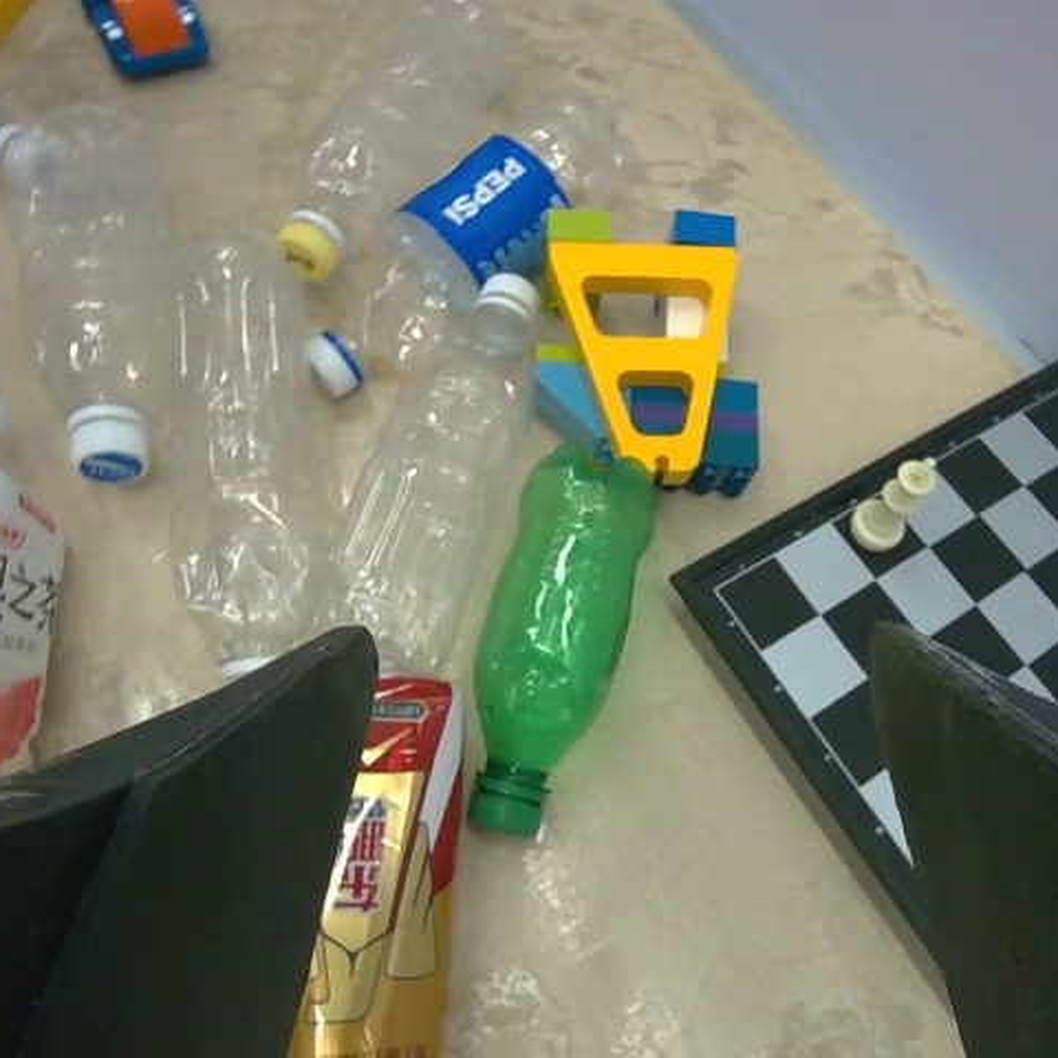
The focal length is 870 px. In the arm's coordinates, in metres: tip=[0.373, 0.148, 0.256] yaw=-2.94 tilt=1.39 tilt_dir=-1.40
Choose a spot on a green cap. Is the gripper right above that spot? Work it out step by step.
Green cap: pixel (510, 794)
Where the gripper would land: (545, 869)
Error right in the image ~ -0.016 m
Error up in the image ~ 0.023 m
Image right, in the arm's axes = (cos(yaw), sin(yaw)) = (cos(-2.94), sin(-2.94)) = (-0.980, -0.200)
Image up, in the arm's axes = (-sin(yaw), cos(yaw)) = (0.200, -0.980)
Move = error right * image right + error up * image up = -0.016 * (-0.980, -0.200) + 0.023 * (0.200, -0.980) = (0.020, -0.019) m
Goal = tip + move = (0.373, 0.148) + (0.020, -0.019) = (0.393, 0.129) m
Length of the move = sqrt(0.020**2 + (-0.019)**2) = 0.028 m
Lined up (within 0.02 m)? 0.028 >= 0.02, so no
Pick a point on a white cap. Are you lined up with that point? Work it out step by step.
White cap: pixel (109, 439)
Where the gripper would land: (545, 869)
Error right in the image ~ -0.197 m
Error up in the image ~ 0.163 m
Image right, in the arm's axes = (cos(yaw), sin(yaw)) = (cos(-2.94), sin(-2.94)) = (-0.980, -0.200)
Image up, in the arm's axes = (-sin(yaw), cos(yaw)) = (0.200, -0.980)
Move = error right * image right + error up * image up = -0.197 * (-0.980, -0.200) + 0.163 * (0.200, -0.980) = (0.226, -0.120) m
Goal = tip + move = (0.373, 0.148) + (0.226, -0.120) = (0.599, 0.028) m
Length of the move = sqrt(0.226**2 + (-0.120)**2) = 0.256 m
Lined up (within 0.02 m)? 0.256 >= 0.02, so no
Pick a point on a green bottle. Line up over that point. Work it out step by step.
Green bottle: pixel (558, 611)
Where the gripper would land: (545, 869)
Error right in the image ~ -0.001 m
Error up in the image ~ 0.089 m
Image right, in the arm's axes = (cos(yaw), sin(yaw)) = (cos(-2.94), sin(-2.94)) = (-0.980, -0.200)
Image up, in the arm's axes = (-sin(yaw), cos(yaw)) = (0.200, -0.980)
Move = error right * image right + error up * image up = -0.001 * (-0.980, -0.200) + 0.089 * (0.200, -0.980) = (0.019, -0.087) m
Goal = tip + move = (0.373, 0.148) + (0.019, -0.087) = (0.392, 0.061) m
Length of the move = sqrt(0.019**2 + (-0.087)**2) = 0.089 m
Lined up already (within 0.02 m)? 0.089 >= 0.02, so no
